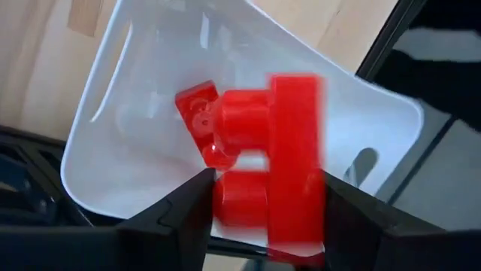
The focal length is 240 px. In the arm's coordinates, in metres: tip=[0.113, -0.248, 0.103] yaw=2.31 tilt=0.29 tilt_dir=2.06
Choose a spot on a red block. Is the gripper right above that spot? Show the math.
Red block: pixel (282, 150)
Where the gripper would land: (264, 180)
Gap right in the image: about -0.001 m
Gap up in the image: about 0.024 m
Image right, in the arm's axes = (cos(yaw), sin(yaw)) = (cos(2.31), sin(2.31)) = (-0.674, 0.739)
Image up, in the arm's axes = (-sin(yaw), cos(yaw)) = (-0.739, -0.674)
Move = gap right * image right + gap up * image up = -0.001 * (-0.674, 0.739) + 0.024 * (-0.739, -0.674) = (-0.017, -0.017) m
Target = tip + move = (0.113, -0.248) + (-0.017, -0.017) = (0.096, -0.265) m
Length of the move = sqrt((-0.017)^2 + (-0.017)^2) = 0.024 m
Lined up (within 0.02 m)? 0.024 >= 0.02, so no
